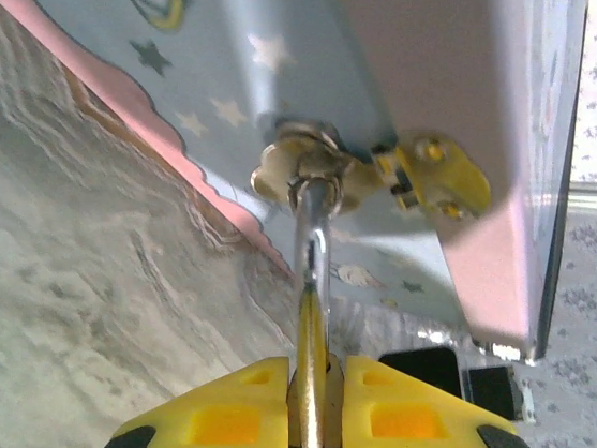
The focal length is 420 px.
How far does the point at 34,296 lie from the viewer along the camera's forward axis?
0.08 meters

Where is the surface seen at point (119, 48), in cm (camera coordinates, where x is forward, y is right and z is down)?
(7.0, -3.0, -2.9)

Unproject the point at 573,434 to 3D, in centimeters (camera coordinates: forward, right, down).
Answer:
(54.3, 36.0, 27.5)

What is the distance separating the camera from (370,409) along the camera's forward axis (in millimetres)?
68

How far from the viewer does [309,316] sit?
2.78 inches

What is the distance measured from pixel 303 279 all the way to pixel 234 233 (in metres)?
0.06

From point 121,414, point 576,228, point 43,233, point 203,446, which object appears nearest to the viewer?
point 203,446

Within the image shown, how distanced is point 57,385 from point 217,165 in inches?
2.23

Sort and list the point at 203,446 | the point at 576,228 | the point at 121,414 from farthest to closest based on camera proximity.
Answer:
the point at 576,228, the point at 121,414, the point at 203,446

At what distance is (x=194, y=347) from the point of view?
4.67 inches

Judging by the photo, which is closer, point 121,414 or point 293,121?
point 293,121

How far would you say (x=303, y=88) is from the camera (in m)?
0.06

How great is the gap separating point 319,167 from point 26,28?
2.22 inches

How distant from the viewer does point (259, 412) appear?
6.8 centimetres

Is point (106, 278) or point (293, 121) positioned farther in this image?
point (106, 278)

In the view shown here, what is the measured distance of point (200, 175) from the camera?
4.02 inches

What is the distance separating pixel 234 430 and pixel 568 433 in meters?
0.65

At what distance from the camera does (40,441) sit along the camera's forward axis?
0.08 meters

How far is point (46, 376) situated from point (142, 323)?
23 millimetres

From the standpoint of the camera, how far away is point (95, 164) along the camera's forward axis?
87mm

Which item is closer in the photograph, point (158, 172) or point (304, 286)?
point (304, 286)

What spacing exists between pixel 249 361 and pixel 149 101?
0.09 metres

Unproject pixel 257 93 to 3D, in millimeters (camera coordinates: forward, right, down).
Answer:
(67, -6, -21)
